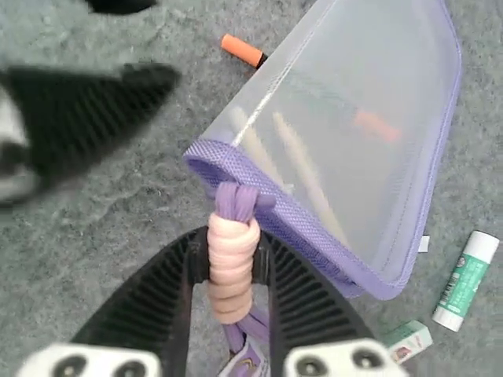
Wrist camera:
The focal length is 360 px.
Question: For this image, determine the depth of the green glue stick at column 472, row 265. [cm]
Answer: ~29.1 cm.

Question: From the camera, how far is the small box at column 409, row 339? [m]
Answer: ~0.286 m.

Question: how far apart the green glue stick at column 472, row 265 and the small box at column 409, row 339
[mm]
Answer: ~79 mm.

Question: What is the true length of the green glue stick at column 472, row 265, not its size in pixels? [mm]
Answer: ~85 mm.

